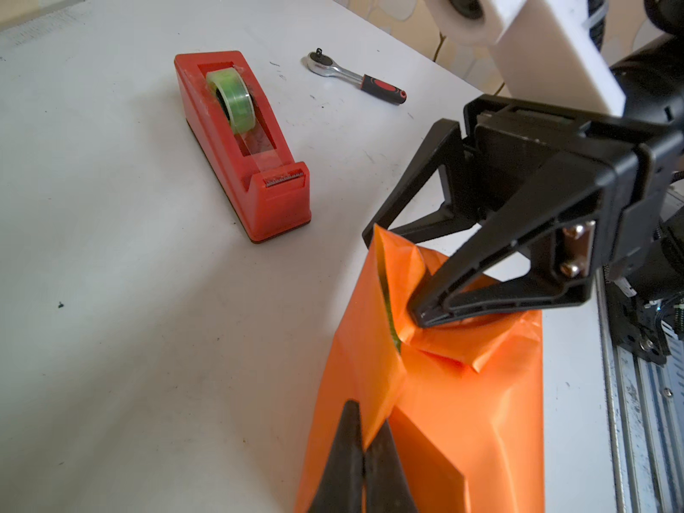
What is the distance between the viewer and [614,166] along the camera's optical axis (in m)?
0.092

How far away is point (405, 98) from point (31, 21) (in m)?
0.421

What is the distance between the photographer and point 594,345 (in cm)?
31.0

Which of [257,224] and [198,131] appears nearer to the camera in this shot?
[257,224]

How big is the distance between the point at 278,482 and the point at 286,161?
22.7cm

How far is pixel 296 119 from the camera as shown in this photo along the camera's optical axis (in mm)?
349

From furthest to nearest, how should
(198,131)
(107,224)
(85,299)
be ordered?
1. (198,131)
2. (107,224)
3. (85,299)

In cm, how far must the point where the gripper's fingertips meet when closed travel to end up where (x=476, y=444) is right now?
4.0

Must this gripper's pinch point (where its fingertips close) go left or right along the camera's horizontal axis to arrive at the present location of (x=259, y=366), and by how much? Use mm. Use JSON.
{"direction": "left", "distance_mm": 70}

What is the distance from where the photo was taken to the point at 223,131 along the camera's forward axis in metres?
0.238

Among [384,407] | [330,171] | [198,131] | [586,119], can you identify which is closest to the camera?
[384,407]

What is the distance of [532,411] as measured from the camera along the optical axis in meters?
0.113

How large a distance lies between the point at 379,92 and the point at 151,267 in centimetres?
34.1

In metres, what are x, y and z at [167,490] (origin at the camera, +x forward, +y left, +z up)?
(0.184, 0.106, -0.134)

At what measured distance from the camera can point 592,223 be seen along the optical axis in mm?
102

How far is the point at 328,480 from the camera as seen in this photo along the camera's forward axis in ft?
0.207

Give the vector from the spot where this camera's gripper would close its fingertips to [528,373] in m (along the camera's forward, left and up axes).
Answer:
(0.023, -0.074, 0.003)

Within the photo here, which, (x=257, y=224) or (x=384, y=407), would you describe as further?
(x=257, y=224)

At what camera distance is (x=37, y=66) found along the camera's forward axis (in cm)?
30.0

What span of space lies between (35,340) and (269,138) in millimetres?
208

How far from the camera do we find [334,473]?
0.212ft

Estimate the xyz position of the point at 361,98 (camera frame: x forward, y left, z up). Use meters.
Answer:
(0.400, -0.030, 0.208)

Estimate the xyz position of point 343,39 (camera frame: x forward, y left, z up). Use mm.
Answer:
(453, -4, 322)

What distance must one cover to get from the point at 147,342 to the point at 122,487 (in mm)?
80

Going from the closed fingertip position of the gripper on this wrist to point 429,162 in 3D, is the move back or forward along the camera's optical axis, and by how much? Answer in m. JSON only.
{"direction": "forward", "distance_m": 0.062}

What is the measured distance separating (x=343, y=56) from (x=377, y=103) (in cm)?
9.7

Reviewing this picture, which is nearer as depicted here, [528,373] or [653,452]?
[528,373]
